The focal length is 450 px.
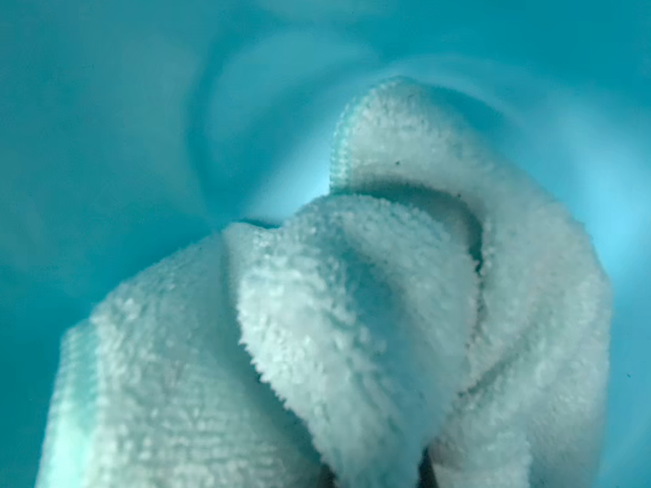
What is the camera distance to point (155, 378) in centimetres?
9.1

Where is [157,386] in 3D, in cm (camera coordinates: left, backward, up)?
(3.1, -9.0, -2.5)

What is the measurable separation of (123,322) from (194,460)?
3.2cm

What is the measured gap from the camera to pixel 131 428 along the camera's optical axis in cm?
8.6

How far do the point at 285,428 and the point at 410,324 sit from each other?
0.030 metres

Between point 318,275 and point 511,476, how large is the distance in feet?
0.198

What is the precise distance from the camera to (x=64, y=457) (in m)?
0.091

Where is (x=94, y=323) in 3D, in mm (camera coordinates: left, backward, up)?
(48, -100, -15)

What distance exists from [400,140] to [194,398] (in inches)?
2.46

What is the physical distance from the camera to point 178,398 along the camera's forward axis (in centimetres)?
8.8

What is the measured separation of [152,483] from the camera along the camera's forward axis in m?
0.082

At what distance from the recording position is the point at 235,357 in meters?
0.093

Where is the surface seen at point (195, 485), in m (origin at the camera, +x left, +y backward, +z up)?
(0.021, -0.081, -0.038)

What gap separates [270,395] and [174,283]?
32mm

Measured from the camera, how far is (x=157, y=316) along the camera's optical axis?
9.7 centimetres

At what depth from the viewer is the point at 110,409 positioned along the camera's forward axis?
0.089 m

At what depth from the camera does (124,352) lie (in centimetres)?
9.4

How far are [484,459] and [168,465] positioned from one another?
63 millimetres
